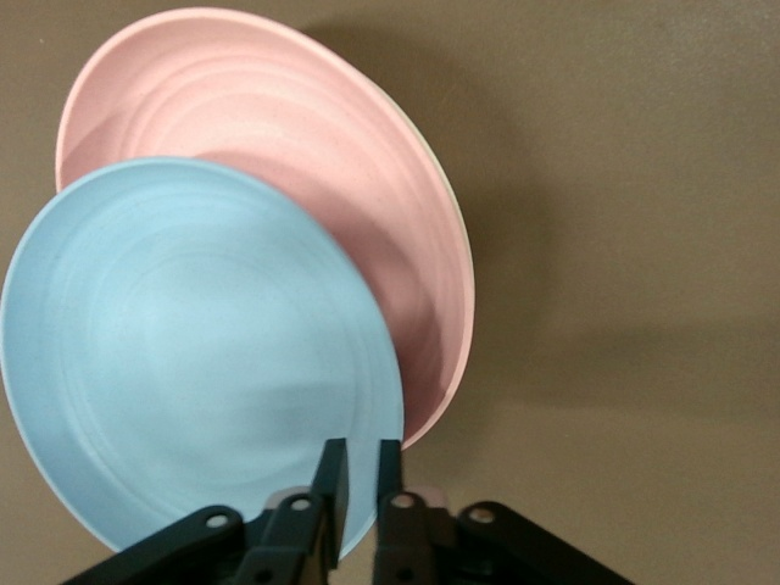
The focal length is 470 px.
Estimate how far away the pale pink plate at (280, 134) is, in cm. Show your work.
True size ≈ 16.8 cm
Edge pixels: (99, 50), (472, 326)
Apparent size = √((472 − 99)² + (326 − 50)²) = 464 px
Distance from the camera = focal length × true size ÷ apparent size = 470 × 16.8 ÷ 464 = 17.0 cm
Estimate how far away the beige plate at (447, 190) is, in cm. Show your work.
True size ≈ 16.8 cm
Edge pixels: (99, 50), (472, 326)
Apparent size = √((472 − 99)² + (326 − 50)²) = 464 px
Distance from the camera = focal length × true size ÷ apparent size = 470 × 16.8 ÷ 464 = 17.0 cm
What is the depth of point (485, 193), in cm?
18.6
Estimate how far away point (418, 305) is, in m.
0.189
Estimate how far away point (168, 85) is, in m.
0.187
